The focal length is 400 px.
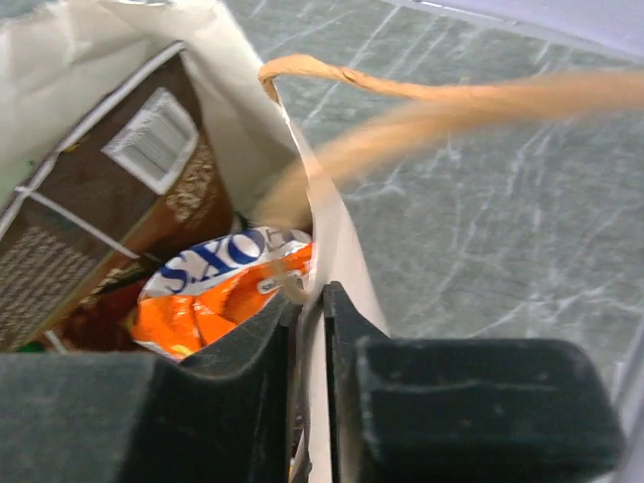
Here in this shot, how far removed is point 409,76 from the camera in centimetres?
42.2

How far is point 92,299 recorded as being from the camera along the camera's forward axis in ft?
0.675

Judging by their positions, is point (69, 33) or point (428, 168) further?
point (428, 168)

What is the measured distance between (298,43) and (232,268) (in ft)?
1.141

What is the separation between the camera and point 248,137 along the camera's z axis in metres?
0.240

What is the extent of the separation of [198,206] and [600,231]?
0.349 meters

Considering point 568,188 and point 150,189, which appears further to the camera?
point 568,188

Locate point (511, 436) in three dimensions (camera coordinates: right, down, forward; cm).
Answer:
(1.4, 1.5, 3.0)

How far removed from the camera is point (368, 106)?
0.429 meters

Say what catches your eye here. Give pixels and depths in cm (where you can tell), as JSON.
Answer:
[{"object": "orange packet", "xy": [216, 302], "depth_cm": 19.9}, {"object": "twisted paper handle", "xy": [423, 96]}]

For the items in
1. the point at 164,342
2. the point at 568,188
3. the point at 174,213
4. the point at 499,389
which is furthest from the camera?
the point at 568,188

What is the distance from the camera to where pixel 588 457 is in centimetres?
2.9

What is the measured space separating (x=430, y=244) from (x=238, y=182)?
207 mm

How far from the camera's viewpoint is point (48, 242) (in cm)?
17.8

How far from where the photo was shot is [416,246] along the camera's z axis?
0.397m

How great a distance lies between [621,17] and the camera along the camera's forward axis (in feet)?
1.178

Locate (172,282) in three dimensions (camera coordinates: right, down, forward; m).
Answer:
(-0.082, 0.023, 0.207)

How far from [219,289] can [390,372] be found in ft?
0.592
